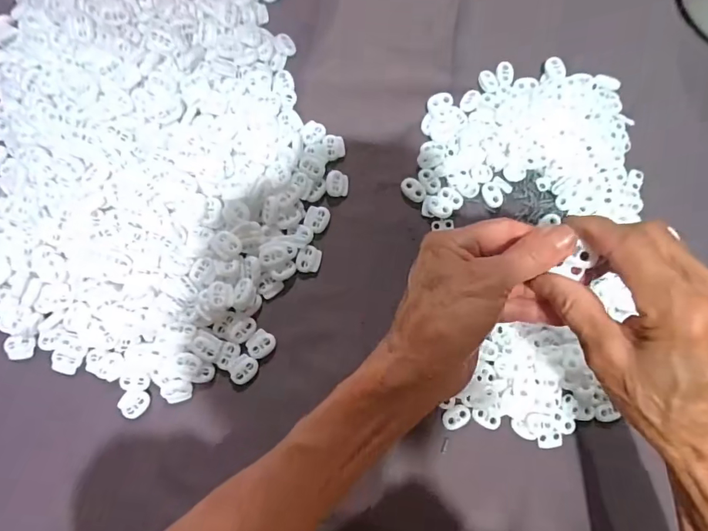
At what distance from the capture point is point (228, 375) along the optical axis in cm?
34.3

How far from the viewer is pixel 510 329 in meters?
0.34

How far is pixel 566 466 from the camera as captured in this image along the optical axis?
34.3 centimetres

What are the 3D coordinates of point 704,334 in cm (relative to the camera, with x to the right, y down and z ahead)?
(14.5, 2.9, 18.4)

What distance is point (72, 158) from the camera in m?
0.34

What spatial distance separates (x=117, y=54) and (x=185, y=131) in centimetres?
7.8

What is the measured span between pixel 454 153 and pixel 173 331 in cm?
26.5

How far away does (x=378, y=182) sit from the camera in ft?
1.22

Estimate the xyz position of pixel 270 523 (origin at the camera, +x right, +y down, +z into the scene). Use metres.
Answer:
(-0.044, 0.137, 0.237)

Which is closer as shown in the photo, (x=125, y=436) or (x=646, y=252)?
(x=646, y=252)

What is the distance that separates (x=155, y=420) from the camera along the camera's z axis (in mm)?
338

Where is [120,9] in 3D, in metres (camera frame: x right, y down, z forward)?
(-0.187, -0.205, 0.356)

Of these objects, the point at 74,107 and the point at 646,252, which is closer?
the point at 646,252

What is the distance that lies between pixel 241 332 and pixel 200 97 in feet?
0.63

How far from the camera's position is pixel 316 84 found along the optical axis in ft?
1.26

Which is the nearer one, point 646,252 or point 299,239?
point 646,252

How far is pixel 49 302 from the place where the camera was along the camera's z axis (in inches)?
13.17

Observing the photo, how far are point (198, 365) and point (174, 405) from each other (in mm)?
36

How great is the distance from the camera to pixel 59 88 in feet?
1.12

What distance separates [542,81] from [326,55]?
0.618ft

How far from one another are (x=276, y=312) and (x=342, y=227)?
8.7cm

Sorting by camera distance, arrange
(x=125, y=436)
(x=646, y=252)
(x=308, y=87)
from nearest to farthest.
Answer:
(x=646, y=252)
(x=125, y=436)
(x=308, y=87)

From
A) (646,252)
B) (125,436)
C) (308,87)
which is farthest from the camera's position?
(308,87)
